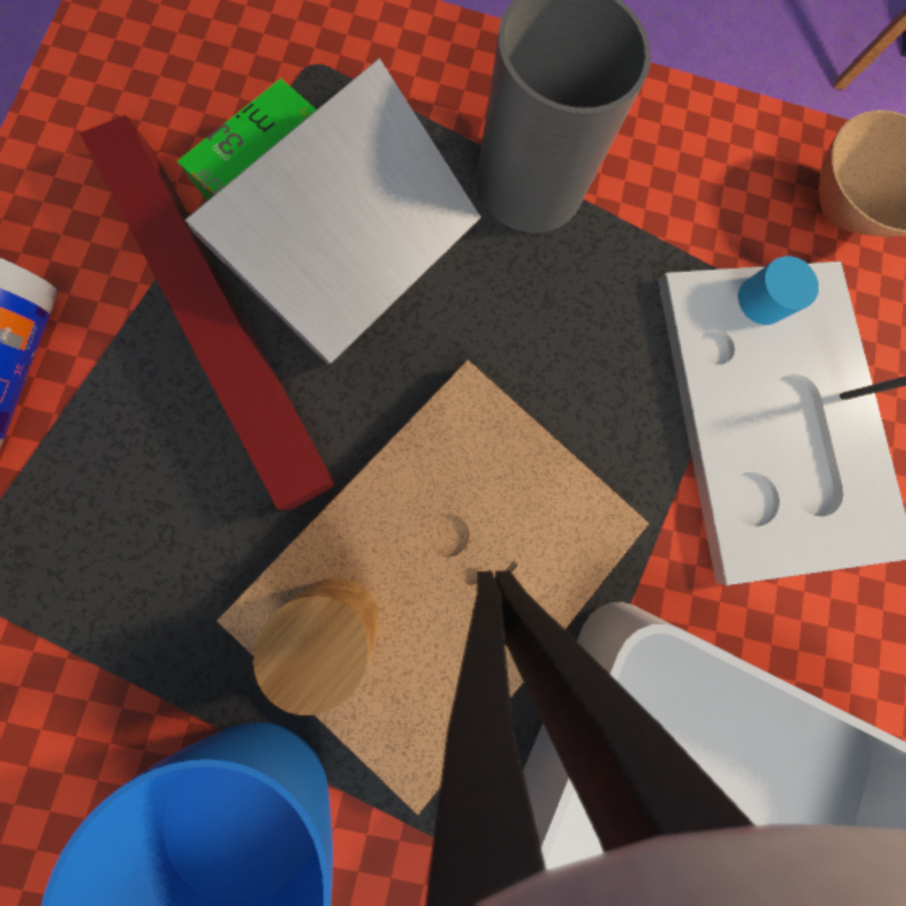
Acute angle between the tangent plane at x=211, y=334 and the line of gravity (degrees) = 90
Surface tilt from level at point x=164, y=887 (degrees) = 72
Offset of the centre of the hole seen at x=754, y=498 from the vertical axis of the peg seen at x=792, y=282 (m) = 0.14
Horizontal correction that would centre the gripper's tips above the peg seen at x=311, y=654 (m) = 0.09
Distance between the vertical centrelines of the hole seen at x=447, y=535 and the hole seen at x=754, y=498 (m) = 0.20
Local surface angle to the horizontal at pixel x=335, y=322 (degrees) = 28
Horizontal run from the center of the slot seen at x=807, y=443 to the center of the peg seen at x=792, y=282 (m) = 0.10
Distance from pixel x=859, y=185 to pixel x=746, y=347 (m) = 0.18
